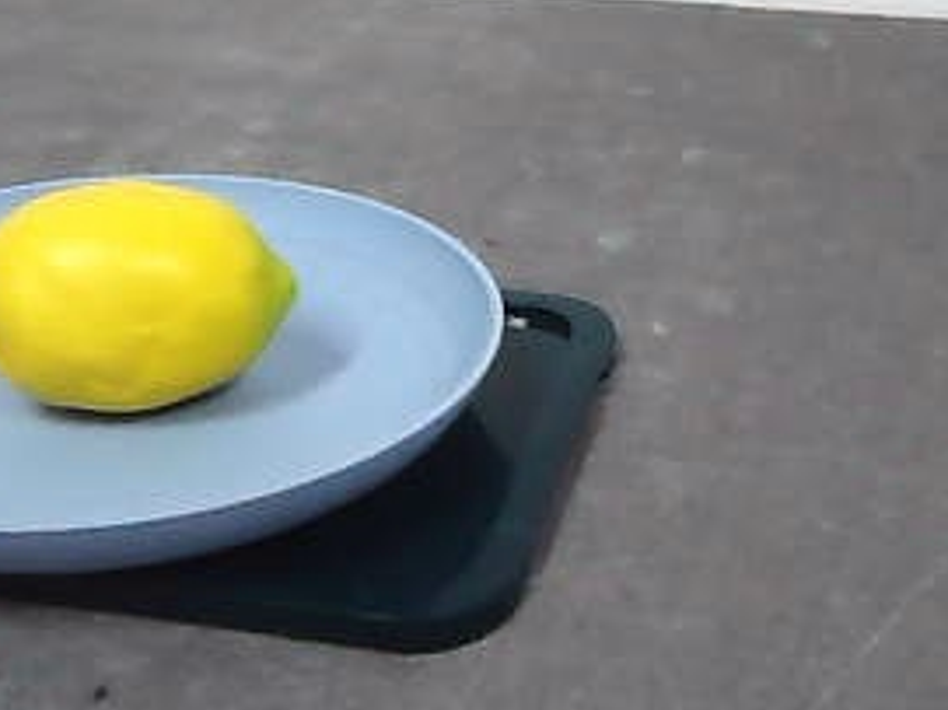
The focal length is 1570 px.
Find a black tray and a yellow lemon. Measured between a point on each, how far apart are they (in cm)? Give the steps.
Black tray: pixel (418, 568), depth ≈ 36.2 cm
Yellow lemon: pixel (113, 295), depth ≈ 38.1 cm
Gap across the image ≈ 9.9 cm
Depth gap = 38.1 - 36.2 = 1.9 cm
Distance = sqrt(gap across the image^2 + depth gap^2) = sqrt(9.9^2 + 1.9^2) = 10.1 cm
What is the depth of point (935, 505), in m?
0.399
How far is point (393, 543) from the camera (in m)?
0.371
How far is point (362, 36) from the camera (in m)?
0.718
